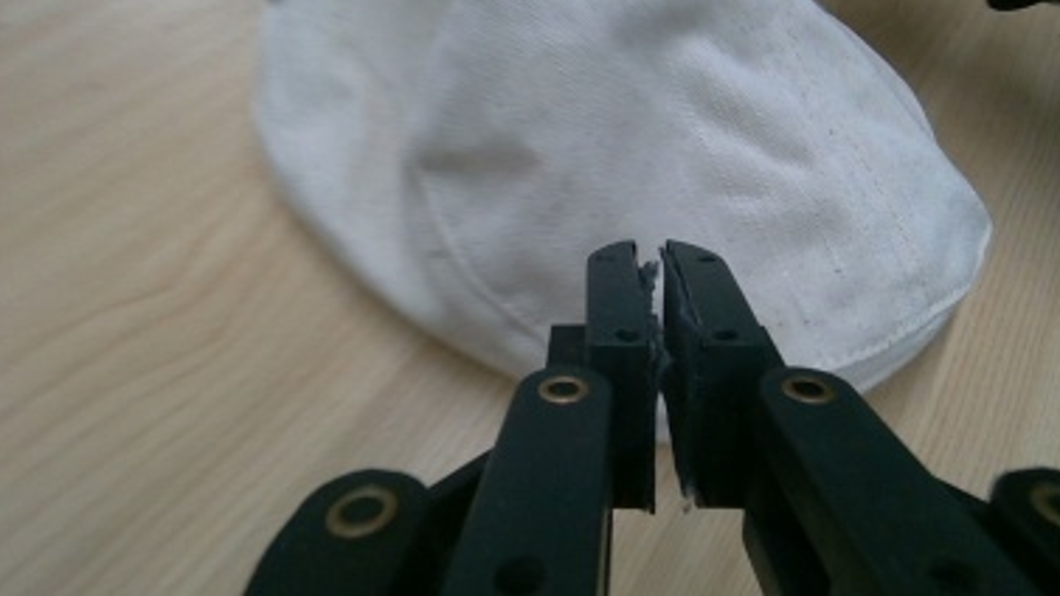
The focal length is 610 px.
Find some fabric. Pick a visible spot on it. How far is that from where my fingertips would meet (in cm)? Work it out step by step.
Where the fingertips would meet: at (642, 269), depth ≈ 11.2 cm
Fabric: at (555, 88), depth ≈ 12.9 cm
Forward = object depth − fingertip depth = 12.9 − 11.2 = 1.7 cm
Right of the fingertips ≈ -1.7 cm
Down from the fingertips ≈ -3.8 cm
Straight-line distance = √(forward² + right² + down²) = √(1.7² + (-1.7)² + (-3.8)²) = 4.5 cm
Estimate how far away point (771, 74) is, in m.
0.142
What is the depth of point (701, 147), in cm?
13.7
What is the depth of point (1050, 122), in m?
0.232
